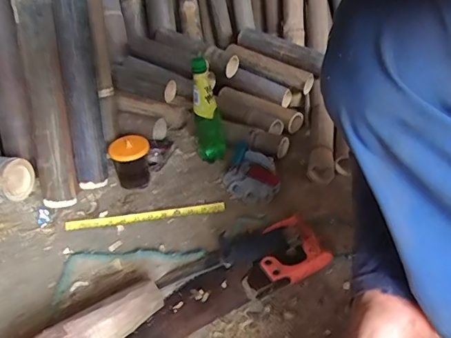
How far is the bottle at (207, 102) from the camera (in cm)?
93.9
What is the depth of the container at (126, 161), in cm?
91.4
